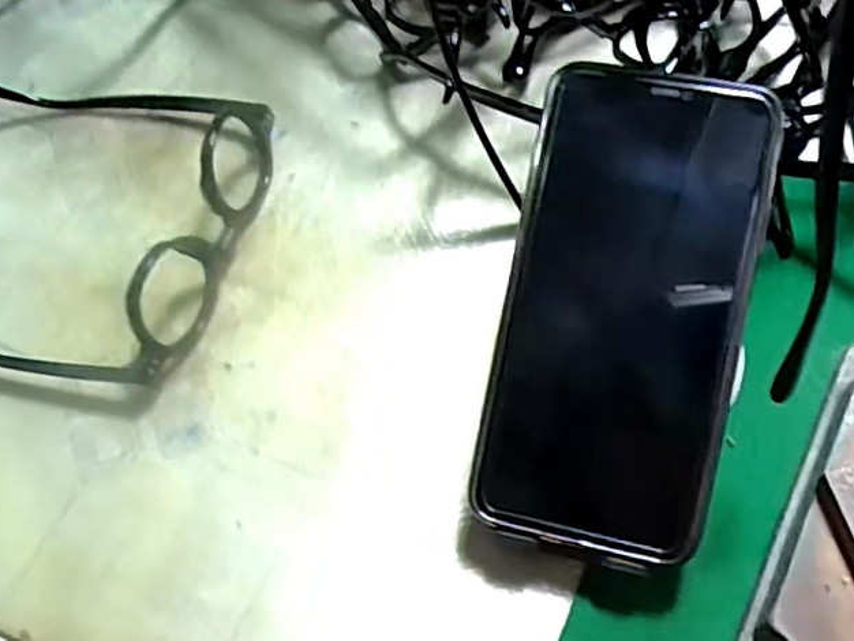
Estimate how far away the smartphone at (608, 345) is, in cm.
27.7
